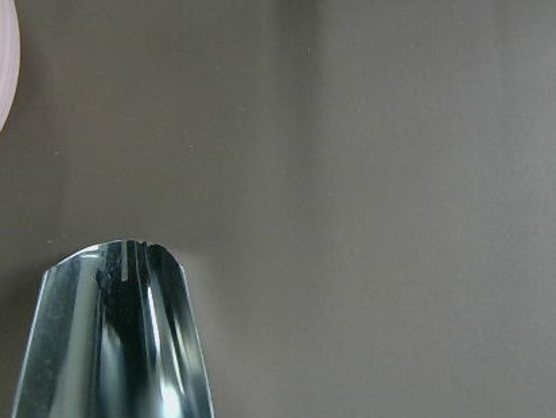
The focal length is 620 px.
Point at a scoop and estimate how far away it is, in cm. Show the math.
Pixel: (112, 394)
Edges: (26, 353), (201, 353)
Size in pixels = 201 − 26 = 175 px
Real size ≈ 8.4 cm
Depth = focal length × real size ÷ size in pixels = 620 × 8.4 ÷ 175 = 29.8 cm
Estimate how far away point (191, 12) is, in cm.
34.0
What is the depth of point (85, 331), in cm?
30.6
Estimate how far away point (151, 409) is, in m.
0.301
